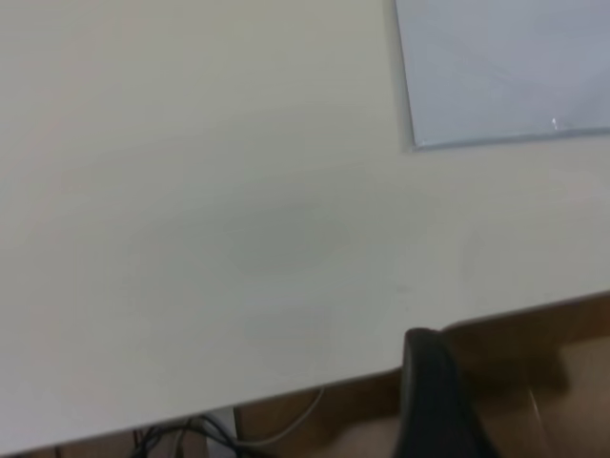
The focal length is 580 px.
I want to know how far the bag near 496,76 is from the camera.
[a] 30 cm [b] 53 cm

[b] 53 cm

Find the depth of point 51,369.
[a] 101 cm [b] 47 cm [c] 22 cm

[b] 47 cm

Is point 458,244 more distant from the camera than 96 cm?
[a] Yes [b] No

[b] No

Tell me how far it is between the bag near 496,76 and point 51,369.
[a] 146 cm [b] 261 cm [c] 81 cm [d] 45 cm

[d] 45 cm

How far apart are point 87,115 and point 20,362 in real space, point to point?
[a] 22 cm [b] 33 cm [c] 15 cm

[a] 22 cm

